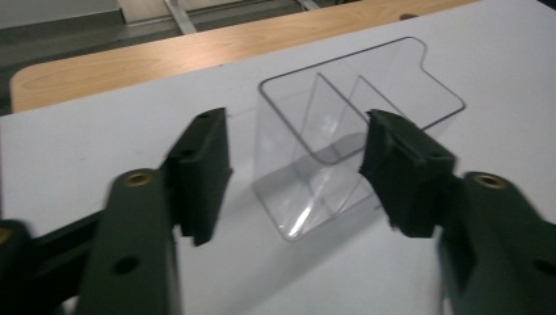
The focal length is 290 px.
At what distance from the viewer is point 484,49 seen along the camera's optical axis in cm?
39.4

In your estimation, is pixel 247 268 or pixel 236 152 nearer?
pixel 247 268

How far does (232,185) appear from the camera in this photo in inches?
8.89

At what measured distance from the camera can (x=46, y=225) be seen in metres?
0.189

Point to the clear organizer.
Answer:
(341, 141)

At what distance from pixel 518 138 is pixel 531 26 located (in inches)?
11.77

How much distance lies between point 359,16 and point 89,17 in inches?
53.23

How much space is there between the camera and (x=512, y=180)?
25.9 centimetres

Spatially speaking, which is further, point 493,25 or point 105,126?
point 493,25

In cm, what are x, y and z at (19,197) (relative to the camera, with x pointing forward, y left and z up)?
(19.8, 18.1, -2.8)

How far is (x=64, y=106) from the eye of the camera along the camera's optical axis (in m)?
0.251

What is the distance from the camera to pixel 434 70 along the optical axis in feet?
1.147

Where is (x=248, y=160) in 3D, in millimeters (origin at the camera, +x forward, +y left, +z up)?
(242, 25, -3)

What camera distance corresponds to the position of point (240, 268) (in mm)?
189

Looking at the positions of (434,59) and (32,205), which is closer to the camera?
(32,205)

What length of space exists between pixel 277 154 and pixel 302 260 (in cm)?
8.3

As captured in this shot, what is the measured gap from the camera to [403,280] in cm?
19.7

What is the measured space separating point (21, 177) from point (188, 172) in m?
0.205
